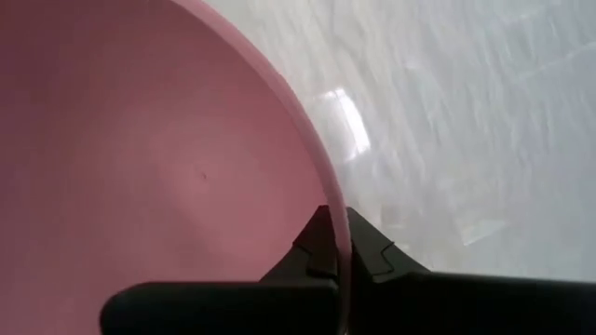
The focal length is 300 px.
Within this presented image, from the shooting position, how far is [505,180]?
16.5 cm

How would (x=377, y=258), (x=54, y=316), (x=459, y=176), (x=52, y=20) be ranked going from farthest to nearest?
1. (x=459, y=176)
2. (x=54, y=316)
3. (x=52, y=20)
4. (x=377, y=258)

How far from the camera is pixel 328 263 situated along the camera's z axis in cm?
6.4

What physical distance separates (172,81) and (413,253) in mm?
145

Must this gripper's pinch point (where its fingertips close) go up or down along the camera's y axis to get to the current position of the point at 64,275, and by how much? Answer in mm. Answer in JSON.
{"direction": "down", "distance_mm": 28}

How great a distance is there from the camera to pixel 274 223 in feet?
0.38

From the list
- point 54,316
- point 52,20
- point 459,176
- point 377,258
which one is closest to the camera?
point 377,258

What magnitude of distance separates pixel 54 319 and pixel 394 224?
6.49 inches

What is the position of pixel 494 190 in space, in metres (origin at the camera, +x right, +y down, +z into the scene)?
(0.106, 0.011, 0.164)

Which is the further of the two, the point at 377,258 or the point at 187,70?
the point at 187,70

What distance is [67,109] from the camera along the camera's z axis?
11.5cm

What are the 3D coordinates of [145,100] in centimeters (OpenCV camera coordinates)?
(-5.9, -2.6, 11.3)

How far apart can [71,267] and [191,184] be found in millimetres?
65

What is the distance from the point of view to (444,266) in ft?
0.53

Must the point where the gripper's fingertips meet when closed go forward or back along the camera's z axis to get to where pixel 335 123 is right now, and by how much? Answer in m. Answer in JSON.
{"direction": "forward", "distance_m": 0.063}

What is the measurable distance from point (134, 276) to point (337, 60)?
0.501 ft

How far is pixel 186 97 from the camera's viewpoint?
11.0 cm

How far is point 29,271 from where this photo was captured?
12.6 centimetres

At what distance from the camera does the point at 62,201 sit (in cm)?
12.6

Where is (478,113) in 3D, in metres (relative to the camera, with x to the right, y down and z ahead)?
(0.100, -0.032, 0.169)

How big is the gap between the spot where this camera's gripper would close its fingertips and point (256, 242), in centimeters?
3.2

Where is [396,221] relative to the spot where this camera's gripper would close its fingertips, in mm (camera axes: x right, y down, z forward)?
(42, 10, 57)

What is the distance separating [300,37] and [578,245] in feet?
0.63

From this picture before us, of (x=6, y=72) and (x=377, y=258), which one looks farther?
(x=6, y=72)

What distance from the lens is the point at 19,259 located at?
125mm

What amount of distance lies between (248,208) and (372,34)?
12.7cm

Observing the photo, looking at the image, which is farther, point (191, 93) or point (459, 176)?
point (459, 176)
